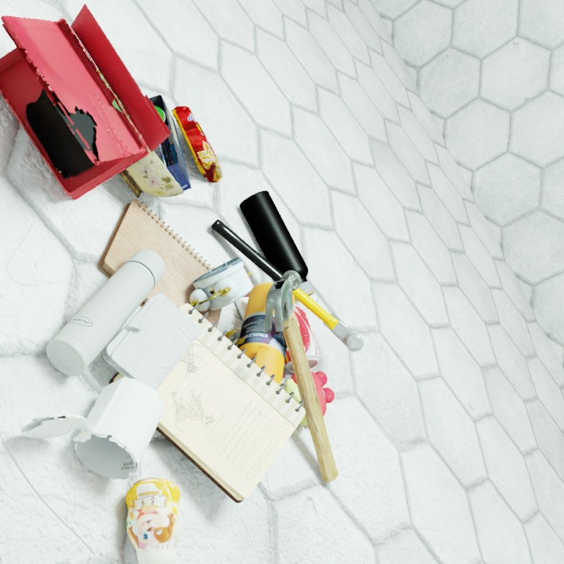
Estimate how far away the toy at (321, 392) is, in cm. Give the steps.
Opposite edges: (285, 377), (307, 426)
Physical span parallel to the image plane ~ 8.8 cm
Span in pixels = sqrt((307 - 285)**2 + (426 - 377)**2) = 54 px
Focal length ~ 720 px
Depth = focal length * physical span / span in pixels = 720 * 8.8 / 54 = 117.3 cm
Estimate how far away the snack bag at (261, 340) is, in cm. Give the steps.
Opposite edges: (258, 285), (280, 384)
Physical span parallel to the image plane ~ 16.9 cm
Span in pixels = sqrt((280 - 258)**2 + (384 - 285)**2) = 101 px
Depth = focal length * physical span / span in pixels = 720 * 16.9 / 101 = 120.5 cm
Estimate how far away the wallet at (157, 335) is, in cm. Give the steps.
Opposite edges: (178, 308), (121, 374)
Physical span parallel to the image plane ~ 10.9 cm
Span in pixels = sqrt((178 - 121)**2 + (374 - 308)**2) = 87 px
Depth = focal length * physical span / span in pixels = 720 * 10.9 / 87 = 90.2 cm
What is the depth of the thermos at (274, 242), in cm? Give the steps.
Opposite edges: (256, 192), (304, 282)
Physical span parallel to the image plane ~ 18.8 cm
Span in pixels = sqrt((304 - 256)**2 + (282 - 192)**2) = 102 px
Depth = focal length * physical span / span in pixels = 720 * 18.8 / 102 = 132.7 cm
